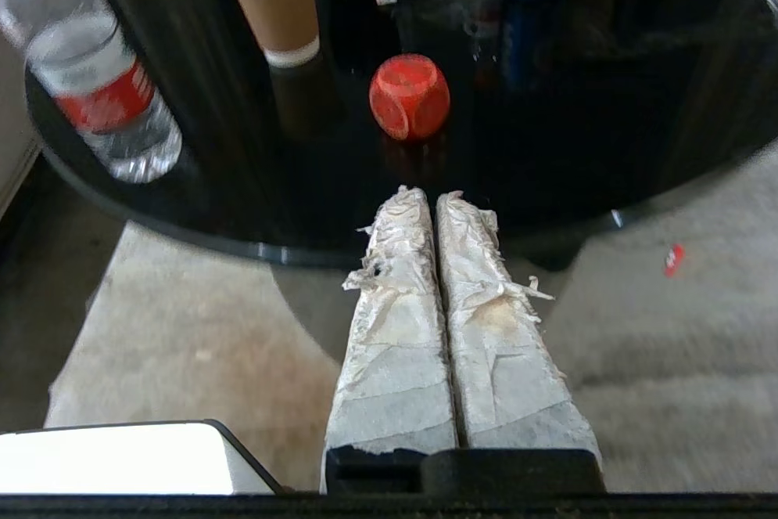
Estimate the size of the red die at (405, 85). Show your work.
Real span ≈ 7.0 cm
Opposite edges: (395, 56), (423, 138)
Apparent span = sqrt((423 - 395)^2 + (138 - 56)^2) = 87 px
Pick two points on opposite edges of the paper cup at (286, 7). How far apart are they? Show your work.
Real span ≈ 6.7 cm
Opposite edges: (244, 13), (314, 4)
Apparent span = sqrt((314 - 244)^2 + (13 - 4)^2) = 71 px
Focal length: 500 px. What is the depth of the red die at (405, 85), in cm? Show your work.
Depth = focal length * real span / apparent span = 500 * 7.0 / 87 = 40.2 cm
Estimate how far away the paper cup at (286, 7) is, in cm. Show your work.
Depth = focal length * real span / apparent span = 500 * 6.7 / 71 = 47.2 cm
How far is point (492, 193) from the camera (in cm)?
38.0
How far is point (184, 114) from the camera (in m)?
0.487
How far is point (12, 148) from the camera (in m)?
0.889
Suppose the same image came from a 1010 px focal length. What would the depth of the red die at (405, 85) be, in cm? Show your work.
Depth = focal length * real span / apparent span = 1010 * 7.0 / 87 = 81.3 cm
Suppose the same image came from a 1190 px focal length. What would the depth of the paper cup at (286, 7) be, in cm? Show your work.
Depth = focal length * real span / apparent span = 1190 * 6.7 / 71 = 112.3 cm
